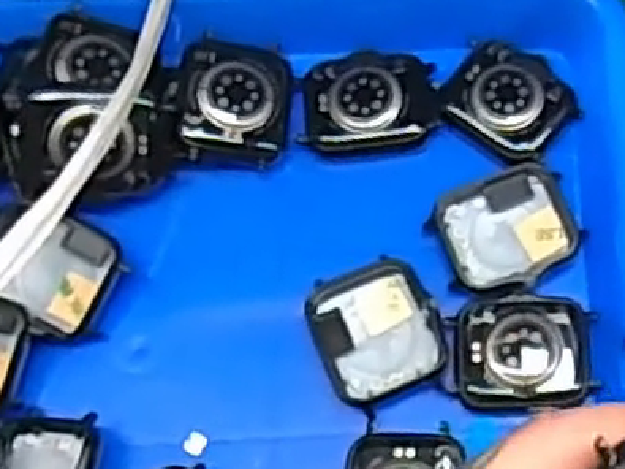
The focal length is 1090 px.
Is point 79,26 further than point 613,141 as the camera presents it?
Yes

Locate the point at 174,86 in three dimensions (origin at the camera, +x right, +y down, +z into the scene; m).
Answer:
(-0.044, -0.050, 0.386)

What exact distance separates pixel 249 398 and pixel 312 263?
49 millimetres

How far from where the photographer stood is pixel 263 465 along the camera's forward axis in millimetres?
354

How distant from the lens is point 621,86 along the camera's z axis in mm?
354

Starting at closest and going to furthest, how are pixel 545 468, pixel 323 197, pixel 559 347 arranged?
pixel 545 468 → pixel 559 347 → pixel 323 197

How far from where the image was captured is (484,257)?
35.9 cm

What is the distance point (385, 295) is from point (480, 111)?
72 mm

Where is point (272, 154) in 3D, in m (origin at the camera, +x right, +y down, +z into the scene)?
(-0.012, -0.027, 0.387)

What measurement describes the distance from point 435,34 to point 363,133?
48 millimetres

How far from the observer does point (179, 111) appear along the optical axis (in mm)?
382

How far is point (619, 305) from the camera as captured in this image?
0.333 meters

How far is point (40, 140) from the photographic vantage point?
373mm

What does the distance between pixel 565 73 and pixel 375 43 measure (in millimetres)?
69

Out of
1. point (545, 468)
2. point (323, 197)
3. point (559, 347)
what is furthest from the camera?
point (323, 197)

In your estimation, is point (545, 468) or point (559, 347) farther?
point (559, 347)

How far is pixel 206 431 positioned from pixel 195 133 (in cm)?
9.7

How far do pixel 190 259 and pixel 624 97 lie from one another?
155 mm

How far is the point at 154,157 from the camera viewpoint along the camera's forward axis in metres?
0.382

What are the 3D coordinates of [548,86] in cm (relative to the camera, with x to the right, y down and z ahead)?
(8.1, -5.1, 37.1)

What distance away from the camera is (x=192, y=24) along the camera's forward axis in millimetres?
392

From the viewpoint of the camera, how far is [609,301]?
0.339m

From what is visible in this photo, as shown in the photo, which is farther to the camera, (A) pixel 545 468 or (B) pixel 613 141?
(B) pixel 613 141
